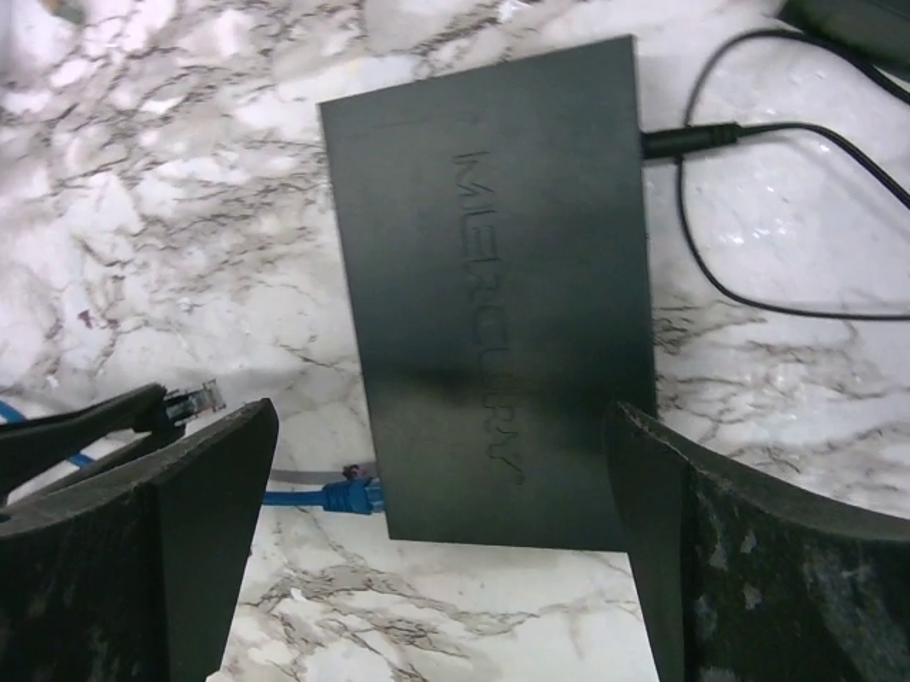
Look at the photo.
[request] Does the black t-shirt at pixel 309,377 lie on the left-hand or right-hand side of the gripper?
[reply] I don't see any black t-shirt in this image.
